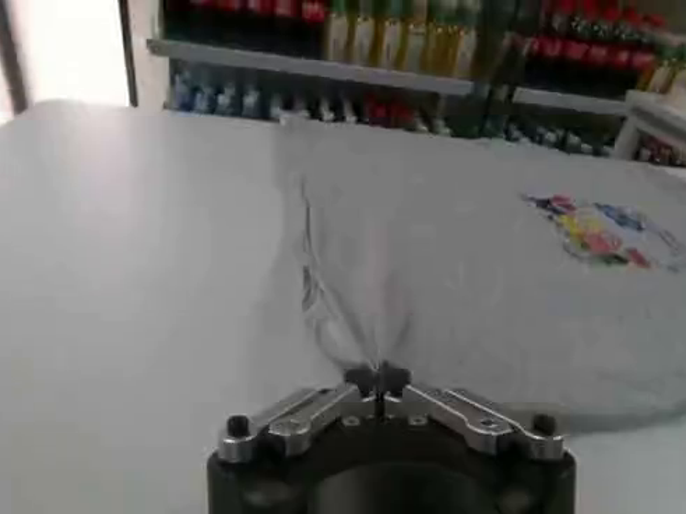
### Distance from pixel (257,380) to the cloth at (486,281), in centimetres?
19 centimetres

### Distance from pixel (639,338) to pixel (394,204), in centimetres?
23 centimetres

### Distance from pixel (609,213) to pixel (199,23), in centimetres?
114 centimetres

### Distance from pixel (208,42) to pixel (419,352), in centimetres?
119 centimetres

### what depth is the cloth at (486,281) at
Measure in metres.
0.35 metres

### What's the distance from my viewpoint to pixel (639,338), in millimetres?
317 millimetres

